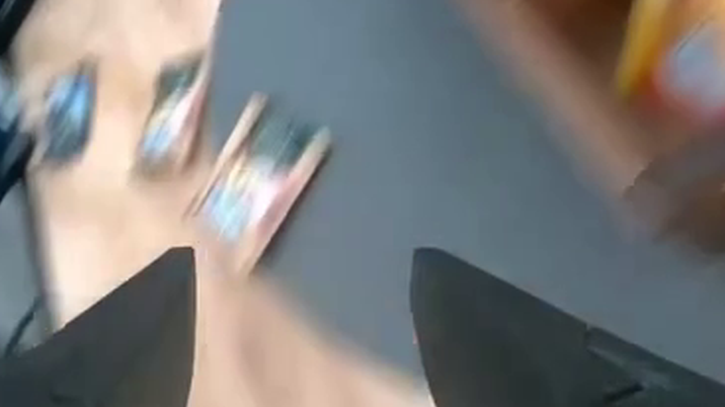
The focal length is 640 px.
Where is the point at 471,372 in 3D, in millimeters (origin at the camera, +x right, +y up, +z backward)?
(14, -22, -90)

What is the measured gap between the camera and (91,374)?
0.197ft

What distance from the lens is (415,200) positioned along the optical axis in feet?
0.874

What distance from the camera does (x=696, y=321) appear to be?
20.1 cm

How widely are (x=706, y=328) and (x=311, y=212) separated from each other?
15.8cm

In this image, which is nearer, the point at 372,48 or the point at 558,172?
the point at 558,172

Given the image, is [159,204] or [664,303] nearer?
[664,303]

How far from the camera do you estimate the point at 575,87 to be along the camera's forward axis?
0.189 metres

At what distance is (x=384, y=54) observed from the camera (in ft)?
0.967

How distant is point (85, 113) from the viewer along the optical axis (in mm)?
460

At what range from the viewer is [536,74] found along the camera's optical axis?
19.8cm

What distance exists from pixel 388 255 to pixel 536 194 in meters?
0.064

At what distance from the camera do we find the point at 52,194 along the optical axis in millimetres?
470

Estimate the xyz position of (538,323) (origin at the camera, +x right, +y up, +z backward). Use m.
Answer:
(0.020, -0.014, -0.082)

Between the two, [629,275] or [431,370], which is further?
[629,275]

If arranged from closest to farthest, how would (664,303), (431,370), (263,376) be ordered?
(431,370)
(664,303)
(263,376)

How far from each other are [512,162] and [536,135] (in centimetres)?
1.3

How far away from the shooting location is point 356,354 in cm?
26.7

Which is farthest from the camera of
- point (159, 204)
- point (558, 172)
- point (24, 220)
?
point (24, 220)

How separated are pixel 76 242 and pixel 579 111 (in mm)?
360

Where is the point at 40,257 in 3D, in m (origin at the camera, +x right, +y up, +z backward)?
(-0.245, -0.042, -0.457)

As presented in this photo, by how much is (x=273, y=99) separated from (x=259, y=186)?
0.051 m

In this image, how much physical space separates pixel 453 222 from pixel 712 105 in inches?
3.97
